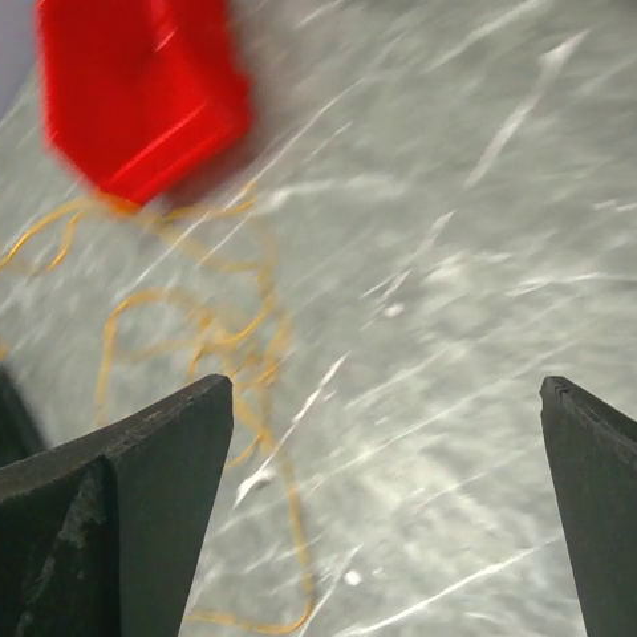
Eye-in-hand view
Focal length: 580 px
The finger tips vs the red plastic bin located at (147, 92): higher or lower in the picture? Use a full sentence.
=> The finger tips are lower in the picture.
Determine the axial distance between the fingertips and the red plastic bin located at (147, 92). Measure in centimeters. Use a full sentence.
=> For the fingertips to be even with the red plastic bin located at (147, 92), the arm must advance 36.2 centimeters.
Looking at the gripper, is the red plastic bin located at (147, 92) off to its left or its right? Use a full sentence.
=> The red plastic bin located at (147, 92) is positioned to the gripper's left.
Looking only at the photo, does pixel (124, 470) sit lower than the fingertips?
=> Yes.
